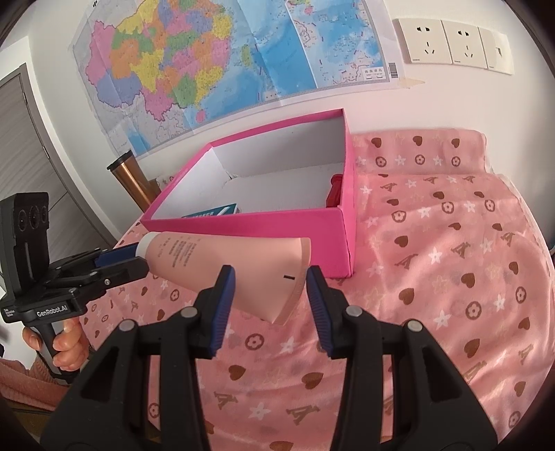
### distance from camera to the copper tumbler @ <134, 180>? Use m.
0.50 metres

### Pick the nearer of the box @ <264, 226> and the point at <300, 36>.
the box @ <264, 226>

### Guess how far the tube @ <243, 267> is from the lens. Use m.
0.13 metres

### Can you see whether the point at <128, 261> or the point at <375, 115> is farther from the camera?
the point at <375, 115>

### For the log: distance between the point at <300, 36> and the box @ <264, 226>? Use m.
0.33 metres

